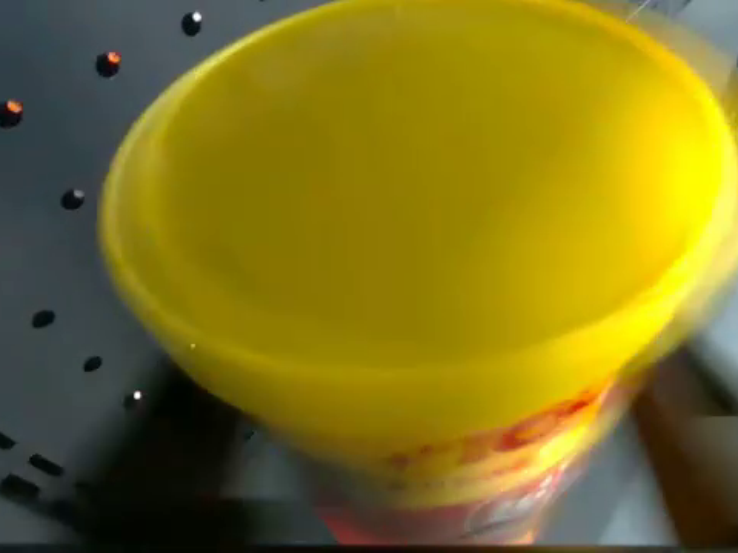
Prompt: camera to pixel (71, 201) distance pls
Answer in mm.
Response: 149

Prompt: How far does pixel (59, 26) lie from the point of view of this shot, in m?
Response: 0.129

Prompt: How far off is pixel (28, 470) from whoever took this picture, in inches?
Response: 6.9

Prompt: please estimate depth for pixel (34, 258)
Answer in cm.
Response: 14.8

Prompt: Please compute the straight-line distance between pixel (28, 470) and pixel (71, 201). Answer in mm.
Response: 96

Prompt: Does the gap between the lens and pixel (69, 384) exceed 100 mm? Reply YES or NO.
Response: YES

